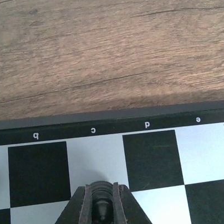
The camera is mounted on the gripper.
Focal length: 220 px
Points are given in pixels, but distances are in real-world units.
The point at 173,63 and the point at 74,177 are 10.5 cm apart.
Out of the point at 176,176 and the point at 173,63, the one further from the camera is the point at 173,63.
The estimated depth of the point at 91,38 from the camera is 15.5 cm.
